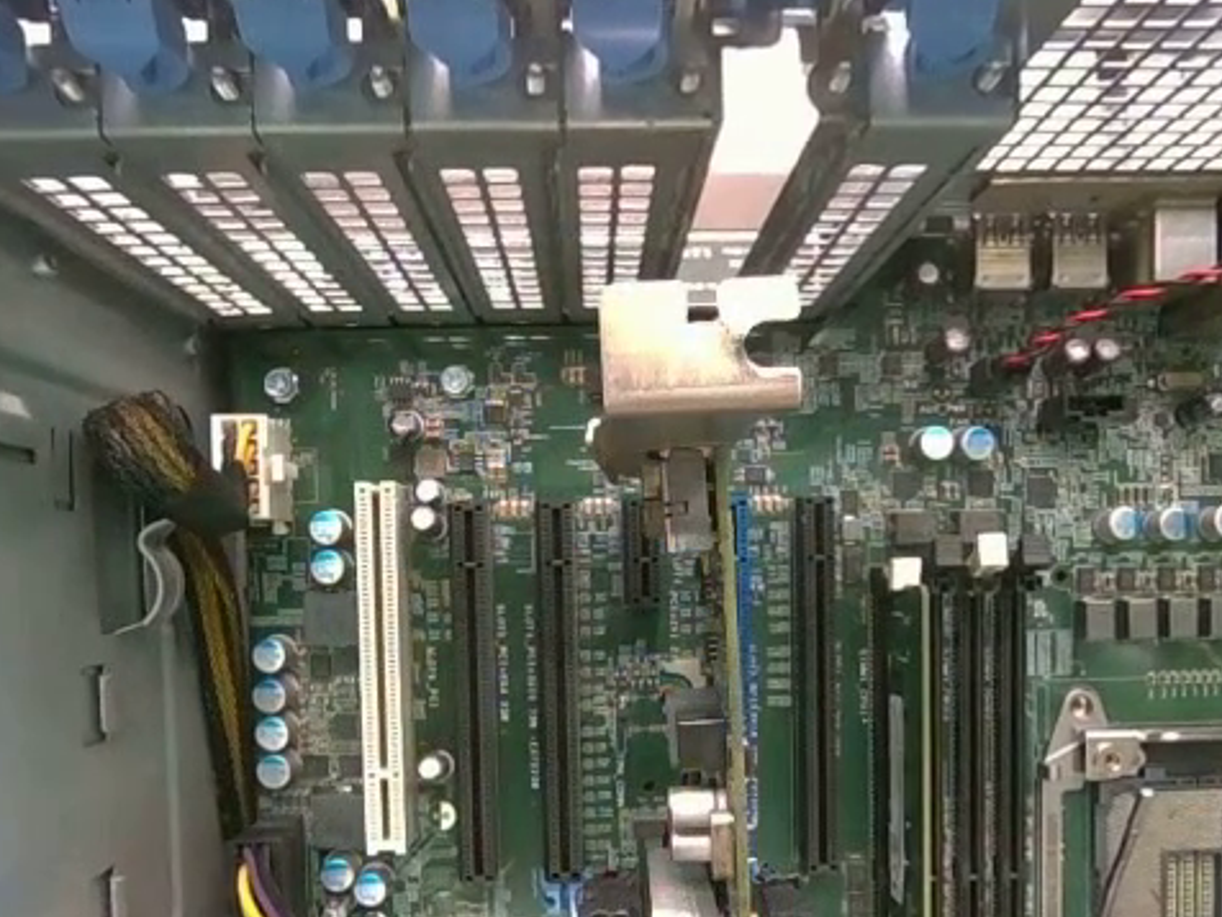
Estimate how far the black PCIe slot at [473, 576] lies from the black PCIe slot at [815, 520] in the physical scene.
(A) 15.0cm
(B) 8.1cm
(B) 8.1cm
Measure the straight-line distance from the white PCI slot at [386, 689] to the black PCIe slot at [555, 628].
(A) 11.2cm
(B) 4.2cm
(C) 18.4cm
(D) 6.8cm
(B) 4.2cm
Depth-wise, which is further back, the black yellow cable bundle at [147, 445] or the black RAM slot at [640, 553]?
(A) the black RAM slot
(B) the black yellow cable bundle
(A) the black RAM slot
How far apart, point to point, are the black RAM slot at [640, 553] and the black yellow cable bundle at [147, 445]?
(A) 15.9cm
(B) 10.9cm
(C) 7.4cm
(B) 10.9cm
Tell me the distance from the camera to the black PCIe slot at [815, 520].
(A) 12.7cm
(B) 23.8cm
(B) 23.8cm
